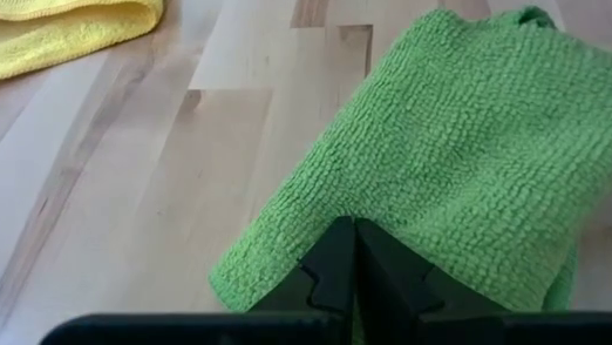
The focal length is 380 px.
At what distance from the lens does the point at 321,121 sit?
0.519 feet

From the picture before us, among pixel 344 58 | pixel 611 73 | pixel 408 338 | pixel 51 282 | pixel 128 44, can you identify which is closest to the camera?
pixel 408 338

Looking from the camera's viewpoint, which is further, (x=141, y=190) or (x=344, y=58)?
(x=344, y=58)

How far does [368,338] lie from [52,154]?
0.164 metres

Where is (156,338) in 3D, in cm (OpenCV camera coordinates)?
(-1.4, 1.5, 3.5)

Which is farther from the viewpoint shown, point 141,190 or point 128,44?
point 128,44

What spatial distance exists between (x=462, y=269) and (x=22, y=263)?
0.155 meters

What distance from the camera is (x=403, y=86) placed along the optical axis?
113 millimetres

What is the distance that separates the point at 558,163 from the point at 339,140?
2.26 inches

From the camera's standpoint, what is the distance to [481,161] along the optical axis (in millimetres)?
102

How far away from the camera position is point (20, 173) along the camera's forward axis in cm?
17.2

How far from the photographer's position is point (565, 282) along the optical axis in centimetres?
10.6

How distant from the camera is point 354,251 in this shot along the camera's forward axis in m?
0.084

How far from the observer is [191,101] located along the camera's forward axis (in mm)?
179

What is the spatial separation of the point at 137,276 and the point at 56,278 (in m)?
0.032

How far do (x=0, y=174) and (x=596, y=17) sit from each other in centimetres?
27.8

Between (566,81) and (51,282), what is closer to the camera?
(566,81)

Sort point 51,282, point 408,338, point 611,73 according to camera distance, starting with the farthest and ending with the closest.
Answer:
point 51,282 → point 611,73 → point 408,338

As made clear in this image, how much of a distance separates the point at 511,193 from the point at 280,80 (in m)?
0.114

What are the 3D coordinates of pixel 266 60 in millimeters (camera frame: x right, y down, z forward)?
(-19, -55, 186)

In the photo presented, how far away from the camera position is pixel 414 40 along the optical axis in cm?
11.9

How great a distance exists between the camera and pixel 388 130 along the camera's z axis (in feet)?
0.356

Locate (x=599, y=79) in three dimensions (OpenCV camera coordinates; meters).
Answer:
(0.082, -0.026, 0.101)
